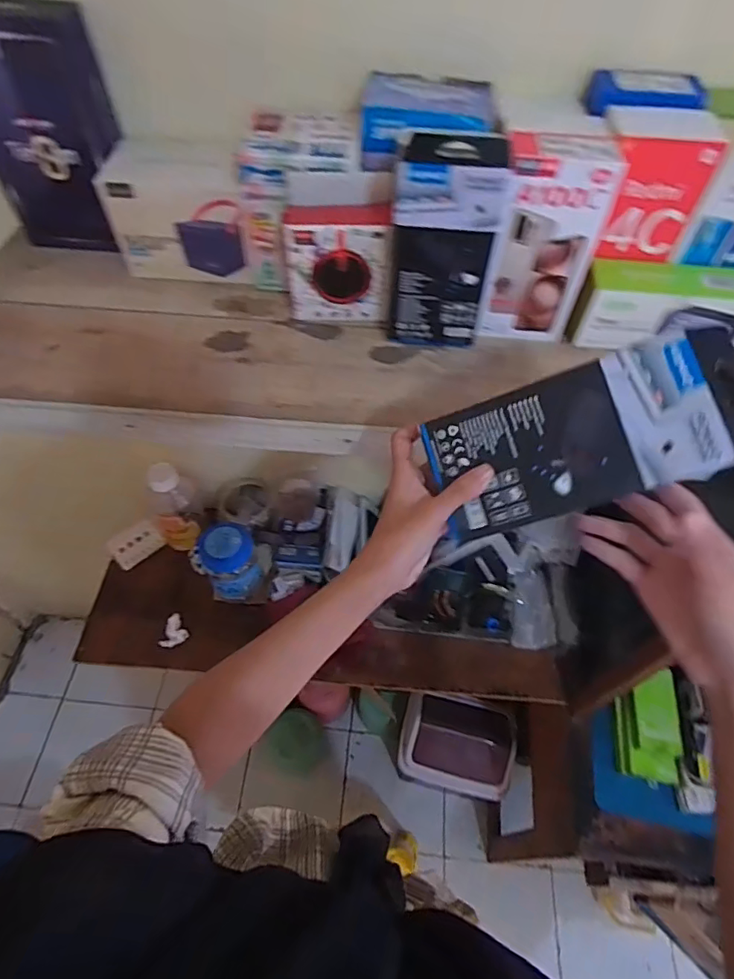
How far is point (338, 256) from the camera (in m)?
0.54
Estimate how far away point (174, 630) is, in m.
1.02
